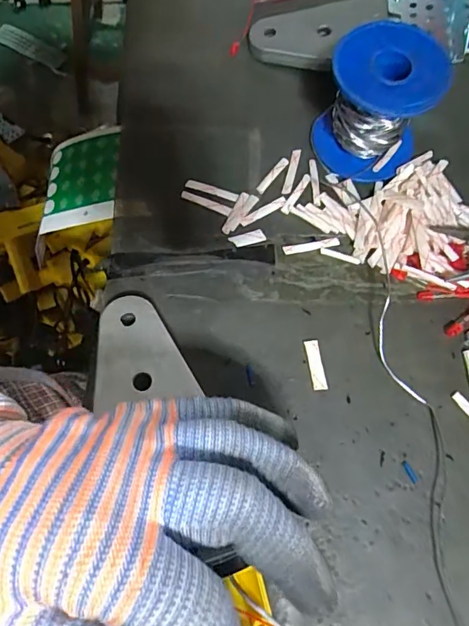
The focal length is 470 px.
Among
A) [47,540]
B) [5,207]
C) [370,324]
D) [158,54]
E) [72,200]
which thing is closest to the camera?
[47,540]

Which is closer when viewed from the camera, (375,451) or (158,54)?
(375,451)

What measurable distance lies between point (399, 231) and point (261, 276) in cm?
8.7

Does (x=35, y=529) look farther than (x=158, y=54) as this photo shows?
No

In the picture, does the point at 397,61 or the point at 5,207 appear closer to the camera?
the point at 397,61

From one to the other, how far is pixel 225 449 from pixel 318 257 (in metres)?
0.15

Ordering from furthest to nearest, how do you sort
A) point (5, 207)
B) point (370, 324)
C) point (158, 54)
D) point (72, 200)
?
point (5, 207)
point (158, 54)
point (72, 200)
point (370, 324)

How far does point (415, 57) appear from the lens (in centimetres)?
25.7

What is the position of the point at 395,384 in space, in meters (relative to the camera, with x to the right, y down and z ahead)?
(0.087, 0.038, 0.254)

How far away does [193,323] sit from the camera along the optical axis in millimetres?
265

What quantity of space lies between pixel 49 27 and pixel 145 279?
155.8 cm

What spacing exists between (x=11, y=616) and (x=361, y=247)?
237mm

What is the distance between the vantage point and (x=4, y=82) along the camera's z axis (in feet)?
4.42

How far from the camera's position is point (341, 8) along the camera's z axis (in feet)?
1.07

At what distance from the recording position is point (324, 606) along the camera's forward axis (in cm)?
15.0

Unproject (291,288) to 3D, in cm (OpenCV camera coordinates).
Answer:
(3.3, -1.4, 27.1)

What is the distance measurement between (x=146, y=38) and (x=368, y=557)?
1.217 feet

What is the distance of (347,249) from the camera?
0.928ft

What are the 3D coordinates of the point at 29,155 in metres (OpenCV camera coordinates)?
(-0.430, -0.329, 0.987)

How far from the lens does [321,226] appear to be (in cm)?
28.9

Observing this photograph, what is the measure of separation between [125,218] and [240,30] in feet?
0.56

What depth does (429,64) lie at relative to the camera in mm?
251

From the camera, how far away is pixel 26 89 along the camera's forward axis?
1353mm
